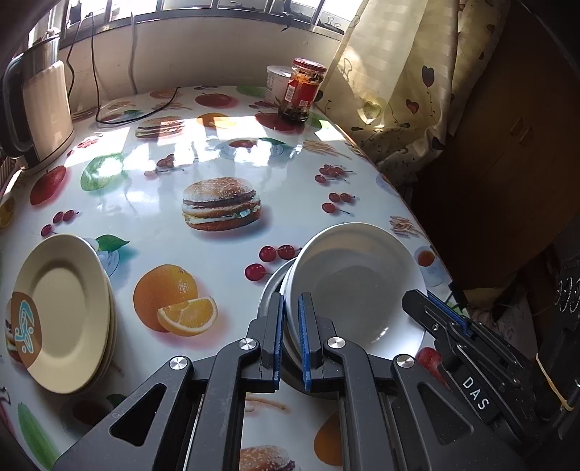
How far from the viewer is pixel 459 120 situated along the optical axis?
2.054ft

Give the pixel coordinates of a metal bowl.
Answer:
(270,290)

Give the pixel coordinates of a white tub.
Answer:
[277,83]

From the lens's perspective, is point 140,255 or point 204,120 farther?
point 204,120

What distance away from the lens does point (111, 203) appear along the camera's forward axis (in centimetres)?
20.4

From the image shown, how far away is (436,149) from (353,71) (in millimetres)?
321

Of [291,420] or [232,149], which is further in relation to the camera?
[232,149]

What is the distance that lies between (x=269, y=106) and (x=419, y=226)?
40.3 cm

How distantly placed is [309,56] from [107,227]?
66.0 centimetres

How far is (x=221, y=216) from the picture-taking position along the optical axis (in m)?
0.241

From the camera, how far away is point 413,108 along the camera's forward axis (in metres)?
0.517

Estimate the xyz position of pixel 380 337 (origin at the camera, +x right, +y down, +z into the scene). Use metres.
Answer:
(0.071, 0.073, 0.151)

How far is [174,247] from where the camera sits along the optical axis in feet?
0.671

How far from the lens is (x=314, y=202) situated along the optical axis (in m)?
0.293

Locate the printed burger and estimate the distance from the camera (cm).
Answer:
[222,204], 25.0 cm

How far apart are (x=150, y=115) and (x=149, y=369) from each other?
42.5cm

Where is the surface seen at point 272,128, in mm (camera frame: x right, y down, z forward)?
(-29, -213, 375)

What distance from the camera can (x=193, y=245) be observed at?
0.695 ft

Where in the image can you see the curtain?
(399,91)

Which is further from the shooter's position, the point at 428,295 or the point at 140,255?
the point at 140,255

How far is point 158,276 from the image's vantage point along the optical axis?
0.184m

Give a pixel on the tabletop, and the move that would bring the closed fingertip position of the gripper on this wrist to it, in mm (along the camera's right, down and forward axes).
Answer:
(163,217), offset (-137, -63, 87)
